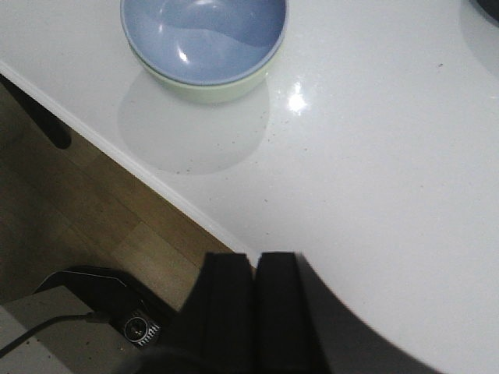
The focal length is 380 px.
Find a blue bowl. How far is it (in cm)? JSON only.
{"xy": [196, 42], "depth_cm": 36.4}
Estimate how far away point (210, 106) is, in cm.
36.2
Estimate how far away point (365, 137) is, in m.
0.353
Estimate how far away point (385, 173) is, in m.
0.341
